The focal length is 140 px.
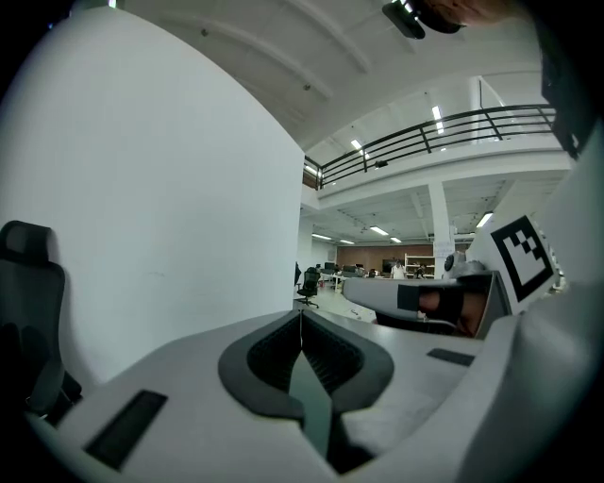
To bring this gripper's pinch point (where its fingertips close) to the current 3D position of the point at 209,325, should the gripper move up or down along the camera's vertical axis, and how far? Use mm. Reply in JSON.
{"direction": "down", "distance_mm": 367}

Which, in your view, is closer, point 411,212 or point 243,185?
point 243,185

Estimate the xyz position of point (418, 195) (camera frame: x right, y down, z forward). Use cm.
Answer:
(238.4, -93.5, 237.5)

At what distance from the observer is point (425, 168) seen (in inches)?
62.88

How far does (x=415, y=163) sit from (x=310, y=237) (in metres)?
3.587

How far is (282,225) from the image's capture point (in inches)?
35.46

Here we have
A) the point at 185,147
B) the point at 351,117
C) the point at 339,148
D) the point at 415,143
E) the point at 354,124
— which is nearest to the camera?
the point at 185,147

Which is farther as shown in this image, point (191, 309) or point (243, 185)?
point (243, 185)

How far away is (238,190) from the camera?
0.717 m

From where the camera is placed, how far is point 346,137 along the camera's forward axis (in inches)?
186.13

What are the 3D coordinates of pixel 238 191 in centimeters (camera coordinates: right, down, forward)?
(-34.5, -26.9, 71.7)

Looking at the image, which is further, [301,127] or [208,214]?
[301,127]

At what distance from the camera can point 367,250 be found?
6.560 meters

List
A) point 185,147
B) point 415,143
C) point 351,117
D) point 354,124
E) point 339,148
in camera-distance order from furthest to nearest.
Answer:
point 339,148 > point 354,124 > point 351,117 > point 415,143 > point 185,147

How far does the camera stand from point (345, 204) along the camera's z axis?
2747 mm

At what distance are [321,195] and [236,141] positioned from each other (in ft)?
8.476

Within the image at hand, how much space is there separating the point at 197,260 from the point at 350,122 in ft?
14.135

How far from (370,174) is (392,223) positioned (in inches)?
105.03

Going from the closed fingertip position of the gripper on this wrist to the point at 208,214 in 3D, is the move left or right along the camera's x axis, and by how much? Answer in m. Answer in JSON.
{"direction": "left", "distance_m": 0.464}

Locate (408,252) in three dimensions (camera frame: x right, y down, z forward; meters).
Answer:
(4.782, 0.497, 5.568)

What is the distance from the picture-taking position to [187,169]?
541 mm

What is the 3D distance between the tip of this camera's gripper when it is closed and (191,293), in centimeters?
70.6

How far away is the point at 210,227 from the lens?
24.69 inches

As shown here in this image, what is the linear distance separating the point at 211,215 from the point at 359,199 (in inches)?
96.38

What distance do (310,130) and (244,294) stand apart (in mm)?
5137

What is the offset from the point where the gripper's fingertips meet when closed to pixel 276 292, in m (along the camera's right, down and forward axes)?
(-0.165, 0.262, 0.725)

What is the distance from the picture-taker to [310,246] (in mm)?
4756
